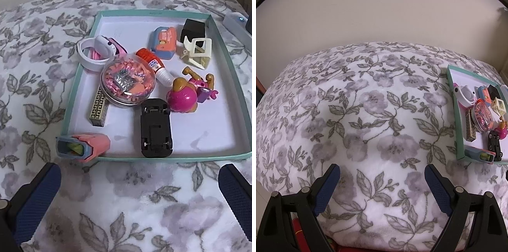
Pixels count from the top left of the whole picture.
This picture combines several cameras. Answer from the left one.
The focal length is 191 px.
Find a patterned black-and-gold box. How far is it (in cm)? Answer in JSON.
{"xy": [99, 110], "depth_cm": 23.0}
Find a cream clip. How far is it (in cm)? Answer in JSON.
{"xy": [198, 53], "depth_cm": 27.0}
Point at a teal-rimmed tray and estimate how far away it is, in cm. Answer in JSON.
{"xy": [236, 82], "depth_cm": 24.5}
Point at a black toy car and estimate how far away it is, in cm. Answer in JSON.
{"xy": [155, 128], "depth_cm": 20.8}
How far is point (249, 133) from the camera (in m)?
0.21
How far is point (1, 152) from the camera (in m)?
0.22
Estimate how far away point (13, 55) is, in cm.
33.6
